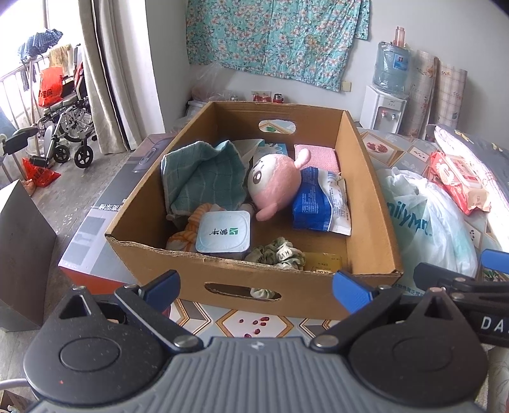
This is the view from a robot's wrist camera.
camera proximity the pink plush vs the brown cardboard box at (138,233) - the brown cardboard box
the pink plush width, estimated - 3.1 inches
